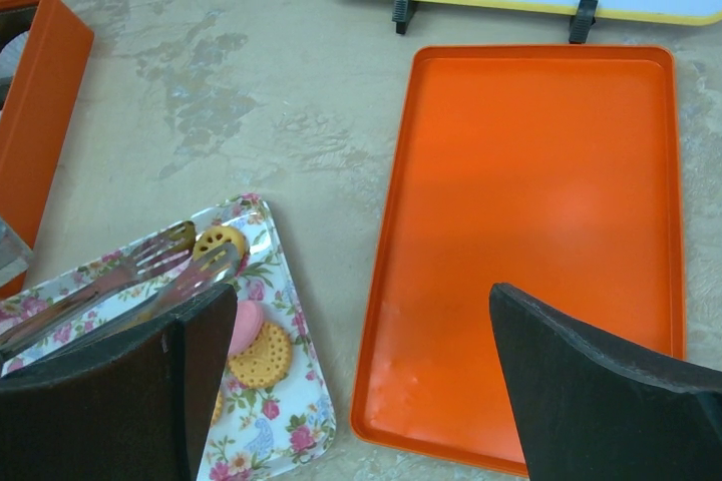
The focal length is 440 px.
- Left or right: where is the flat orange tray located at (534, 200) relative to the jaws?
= right
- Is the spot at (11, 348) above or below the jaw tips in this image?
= below
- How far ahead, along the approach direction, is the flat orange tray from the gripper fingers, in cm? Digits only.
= 14.8
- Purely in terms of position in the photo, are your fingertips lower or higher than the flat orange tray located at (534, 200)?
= lower
